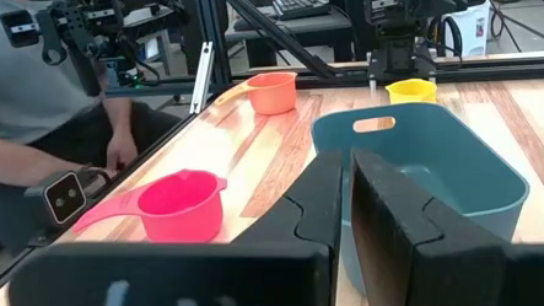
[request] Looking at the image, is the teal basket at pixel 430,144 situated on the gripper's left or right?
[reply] right
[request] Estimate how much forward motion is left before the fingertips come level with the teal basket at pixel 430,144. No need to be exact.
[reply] 30 cm
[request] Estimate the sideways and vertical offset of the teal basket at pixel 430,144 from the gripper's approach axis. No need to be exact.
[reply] right by 12 cm, down by 15 cm
